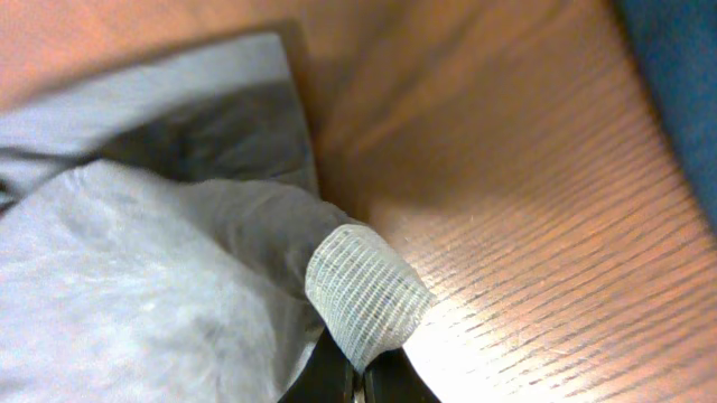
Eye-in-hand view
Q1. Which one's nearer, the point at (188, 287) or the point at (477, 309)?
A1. the point at (477, 309)

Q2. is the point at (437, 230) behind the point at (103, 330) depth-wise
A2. no

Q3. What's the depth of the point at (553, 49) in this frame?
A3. 0.140 m

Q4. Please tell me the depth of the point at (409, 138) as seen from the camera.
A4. 0.153 m

